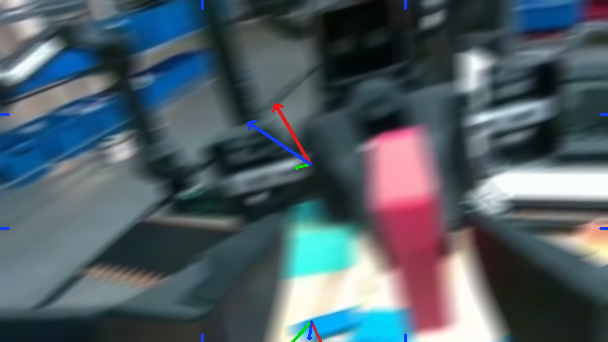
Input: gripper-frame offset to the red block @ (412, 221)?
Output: 0.008 meters to the right, 0.005 meters up and 0.006 meters back
